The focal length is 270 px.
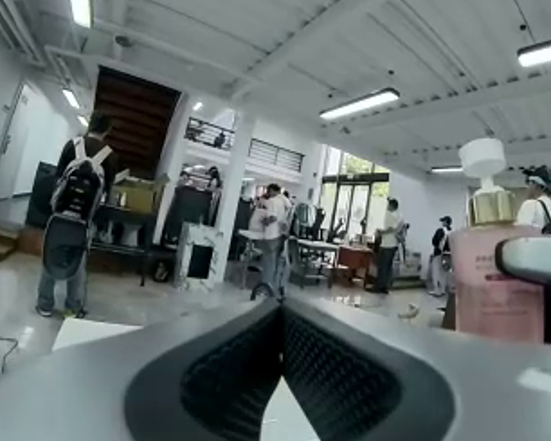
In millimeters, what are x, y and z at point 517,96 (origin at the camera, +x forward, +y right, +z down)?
(2132, 2646, -1234)

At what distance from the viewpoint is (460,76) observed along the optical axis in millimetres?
2368

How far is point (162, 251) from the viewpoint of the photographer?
377.9 centimetres

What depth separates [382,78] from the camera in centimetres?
279.8

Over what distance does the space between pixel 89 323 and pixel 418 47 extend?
3213 mm

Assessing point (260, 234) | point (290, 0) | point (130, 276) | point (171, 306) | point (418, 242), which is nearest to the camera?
point (290, 0)

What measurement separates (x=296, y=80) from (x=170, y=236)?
2923 mm

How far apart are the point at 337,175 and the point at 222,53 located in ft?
11.704

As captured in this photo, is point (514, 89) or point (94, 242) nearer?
point (514, 89)

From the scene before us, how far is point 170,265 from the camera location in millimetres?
3799

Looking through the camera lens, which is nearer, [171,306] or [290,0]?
[290,0]

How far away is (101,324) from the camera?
1067 mm

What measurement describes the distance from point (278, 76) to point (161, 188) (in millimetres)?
2215

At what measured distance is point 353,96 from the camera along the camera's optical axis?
344.8 centimetres

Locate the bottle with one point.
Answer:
(490, 261)

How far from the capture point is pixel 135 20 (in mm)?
2340

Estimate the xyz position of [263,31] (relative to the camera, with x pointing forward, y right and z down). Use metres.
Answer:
(2.348, -0.132, -1.918)

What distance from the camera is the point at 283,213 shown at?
3.840m
